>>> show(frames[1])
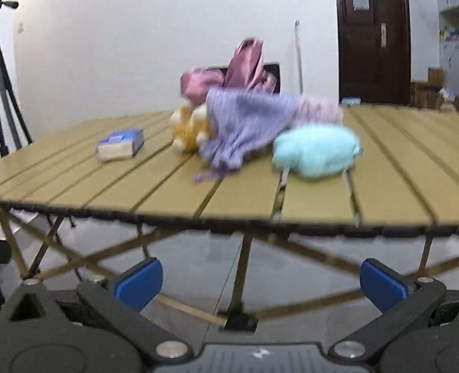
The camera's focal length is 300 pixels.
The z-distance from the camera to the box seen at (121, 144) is 1.3 feet.
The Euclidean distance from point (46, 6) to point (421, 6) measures 14.3 feet.
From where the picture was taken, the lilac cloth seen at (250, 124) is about 1.0 feet away.
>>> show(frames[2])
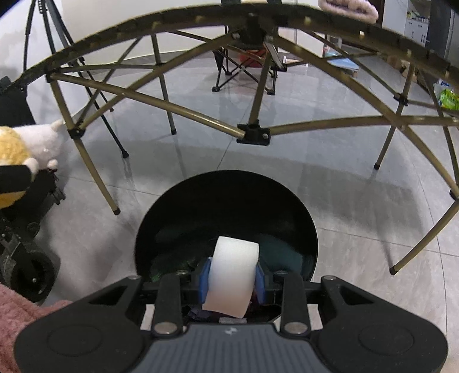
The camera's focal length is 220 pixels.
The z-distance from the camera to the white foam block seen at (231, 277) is 0.4 feet.
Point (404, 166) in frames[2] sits 2.4 feet from the camera.
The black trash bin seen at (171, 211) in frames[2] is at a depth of 1.0 feet.
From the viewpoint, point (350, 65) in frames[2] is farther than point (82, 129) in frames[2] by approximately 3.5 feet.
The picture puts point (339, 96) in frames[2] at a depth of 3.8 feet.
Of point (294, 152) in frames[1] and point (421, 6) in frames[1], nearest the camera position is point (294, 152) in frames[1].
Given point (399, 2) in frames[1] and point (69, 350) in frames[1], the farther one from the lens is point (399, 2) in frames[1].
